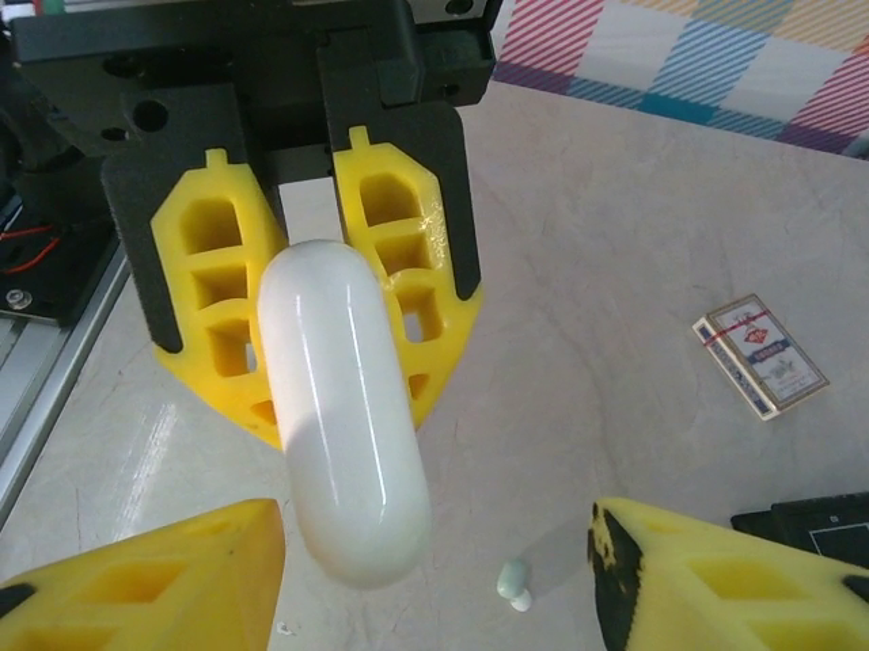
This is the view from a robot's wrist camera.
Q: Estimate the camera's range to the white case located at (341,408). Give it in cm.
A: 8.2 centimeters
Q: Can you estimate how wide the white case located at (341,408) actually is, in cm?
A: 2.1 centimeters
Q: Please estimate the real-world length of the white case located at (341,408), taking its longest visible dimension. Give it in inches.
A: 2.2 inches
